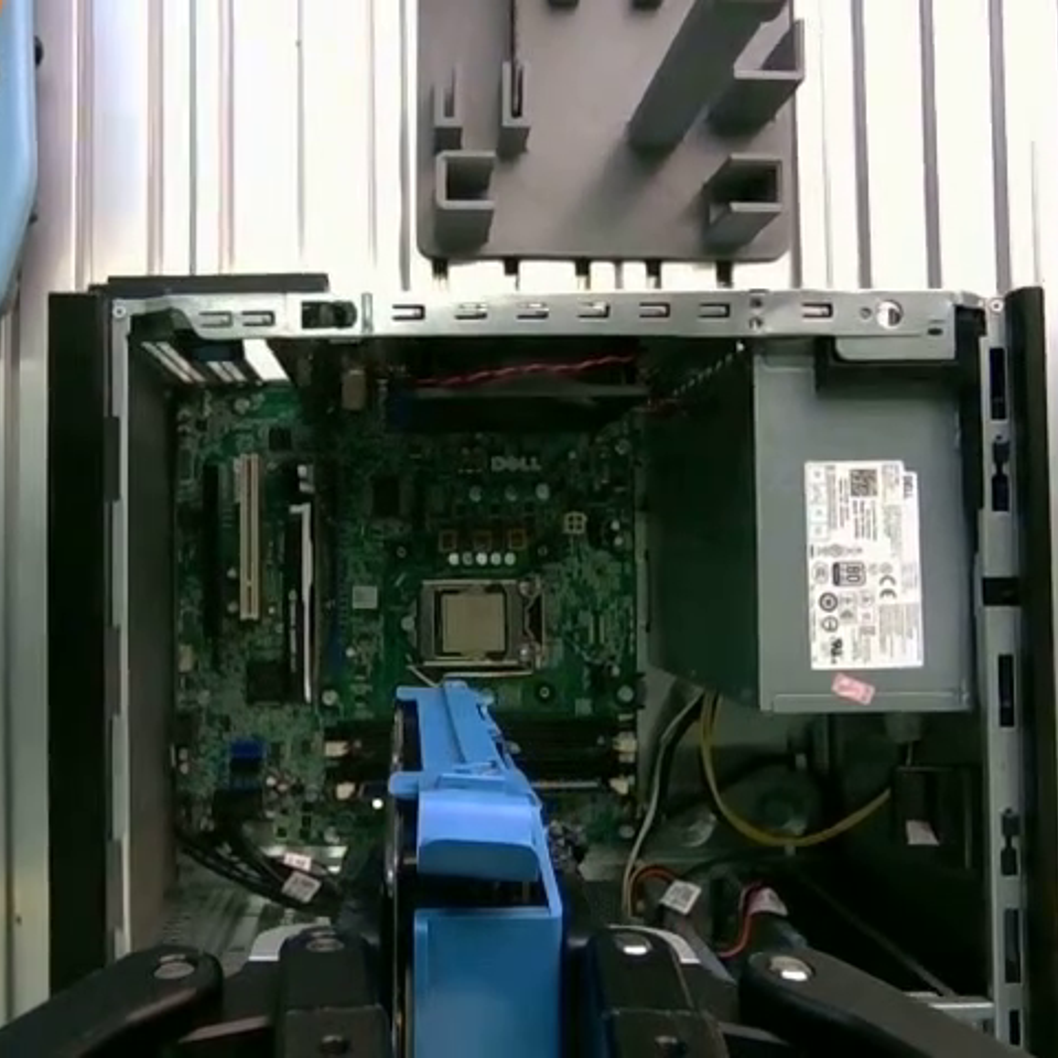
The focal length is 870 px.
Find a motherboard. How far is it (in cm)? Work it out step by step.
Position in the image: (366, 556)
Opposite edges: (178, 615), (641, 618)
Apparent span = √((641 - 178)² + (618 - 615)²) = 463 px
Actual span ≈ 24.5 cm
Distance = focal length · actual span / apparent span = 870 · 24.5 / 463 = 46.0 cm
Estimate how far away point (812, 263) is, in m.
0.486
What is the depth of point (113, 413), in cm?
31.2
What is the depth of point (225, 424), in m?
0.463
